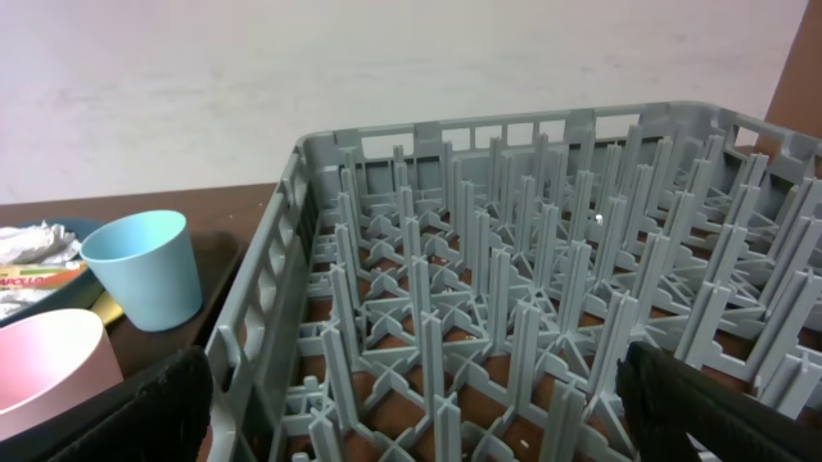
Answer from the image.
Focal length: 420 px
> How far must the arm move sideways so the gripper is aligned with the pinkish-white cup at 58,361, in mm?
213 to the left
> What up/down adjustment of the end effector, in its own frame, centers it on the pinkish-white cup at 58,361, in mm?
107 down
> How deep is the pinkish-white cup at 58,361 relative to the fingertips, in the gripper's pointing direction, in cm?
12.2
